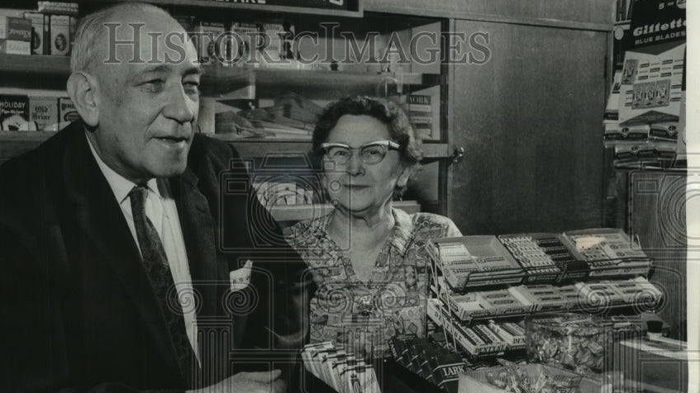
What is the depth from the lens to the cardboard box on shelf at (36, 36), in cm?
231.4
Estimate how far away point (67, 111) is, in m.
2.336
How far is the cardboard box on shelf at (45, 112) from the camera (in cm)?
233.4
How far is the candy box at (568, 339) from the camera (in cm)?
257.8
